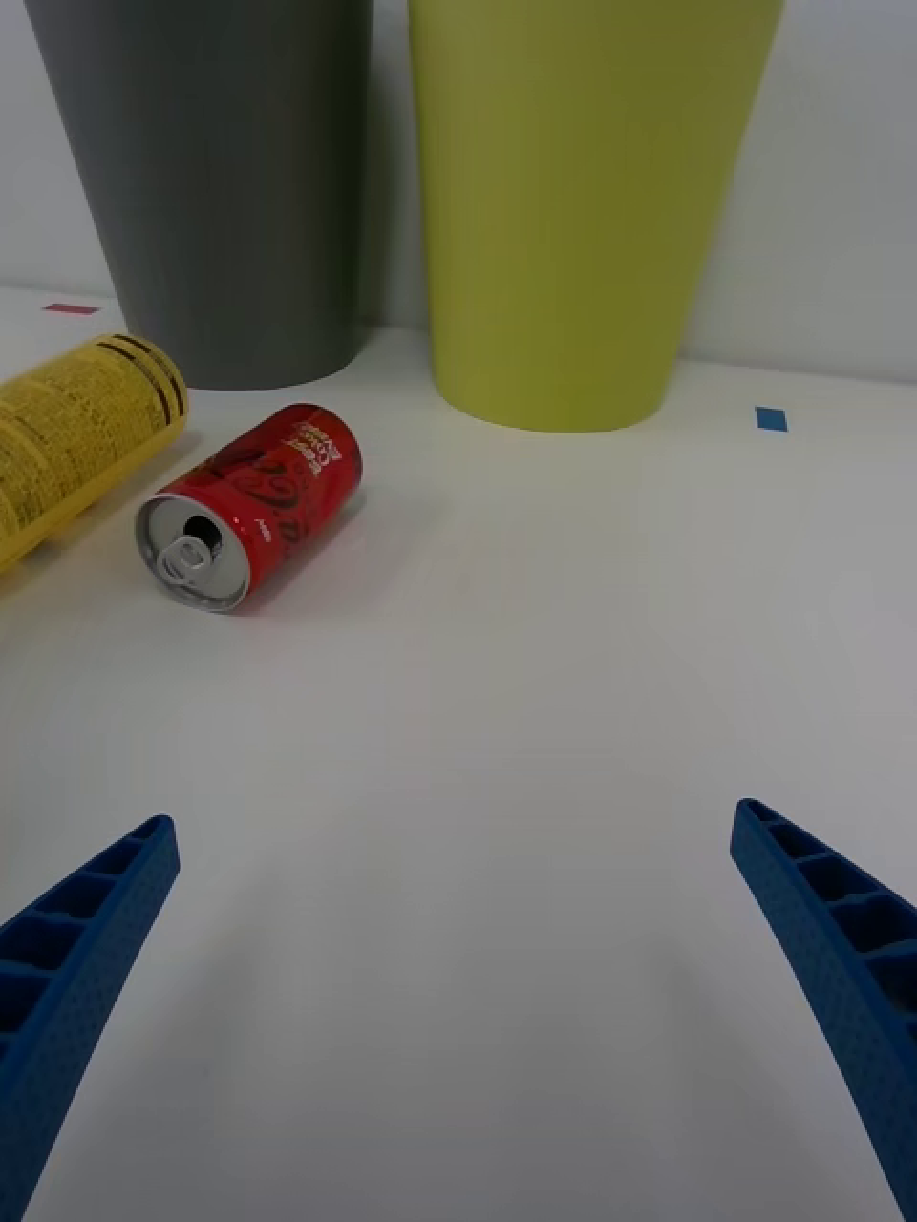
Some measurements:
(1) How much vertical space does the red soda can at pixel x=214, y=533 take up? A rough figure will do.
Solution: 5 centimetres.
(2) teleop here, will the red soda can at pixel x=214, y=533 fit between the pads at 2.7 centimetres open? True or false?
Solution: False.
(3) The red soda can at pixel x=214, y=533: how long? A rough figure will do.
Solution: 11 centimetres.
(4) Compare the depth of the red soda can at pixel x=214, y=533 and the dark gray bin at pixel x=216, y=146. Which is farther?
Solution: The dark gray bin.
